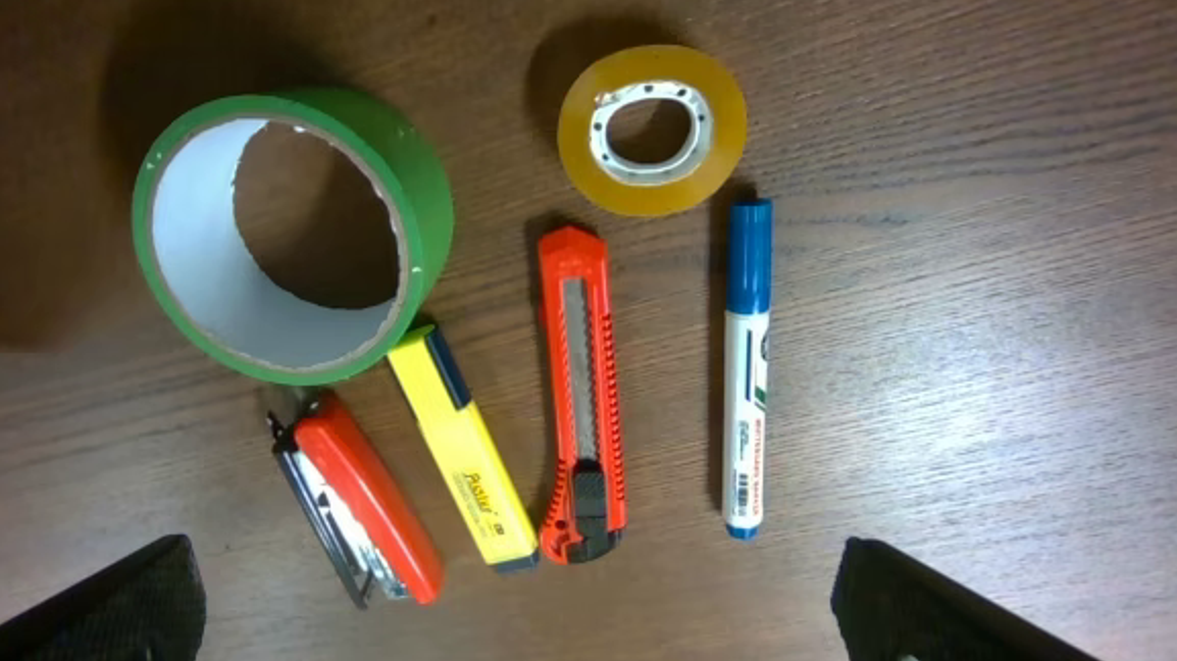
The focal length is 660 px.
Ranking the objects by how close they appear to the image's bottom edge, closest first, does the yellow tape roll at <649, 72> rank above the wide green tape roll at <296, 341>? no
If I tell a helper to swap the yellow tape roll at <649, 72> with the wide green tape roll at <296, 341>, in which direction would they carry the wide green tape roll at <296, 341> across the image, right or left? right
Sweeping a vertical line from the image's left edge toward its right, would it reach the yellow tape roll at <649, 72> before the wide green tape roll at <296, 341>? no
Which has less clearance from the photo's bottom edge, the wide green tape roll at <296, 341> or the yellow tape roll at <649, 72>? the wide green tape roll
